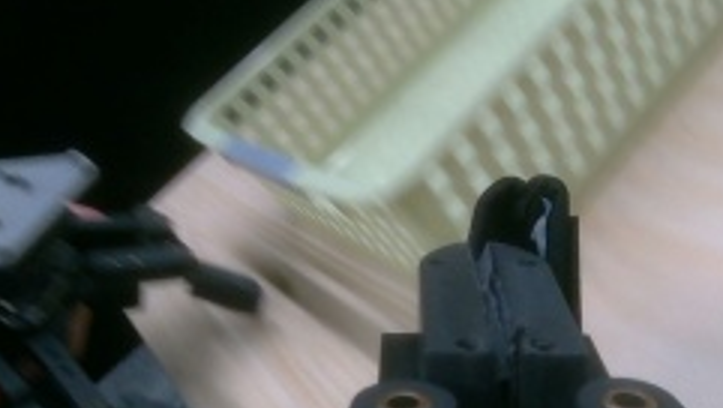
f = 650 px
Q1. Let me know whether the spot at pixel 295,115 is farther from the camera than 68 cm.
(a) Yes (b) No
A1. (b) No

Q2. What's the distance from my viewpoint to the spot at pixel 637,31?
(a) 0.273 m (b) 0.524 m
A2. (a) 0.273 m

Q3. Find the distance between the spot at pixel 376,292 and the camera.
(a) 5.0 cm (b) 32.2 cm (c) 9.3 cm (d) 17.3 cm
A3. (b) 32.2 cm

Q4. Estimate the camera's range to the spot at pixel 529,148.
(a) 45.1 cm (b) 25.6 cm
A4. (b) 25.6 cm

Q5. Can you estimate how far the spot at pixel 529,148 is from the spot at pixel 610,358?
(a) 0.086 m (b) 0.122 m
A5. (a) 0.086 m

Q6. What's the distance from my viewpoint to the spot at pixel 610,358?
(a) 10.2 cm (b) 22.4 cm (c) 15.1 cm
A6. (b) 22.4 cm

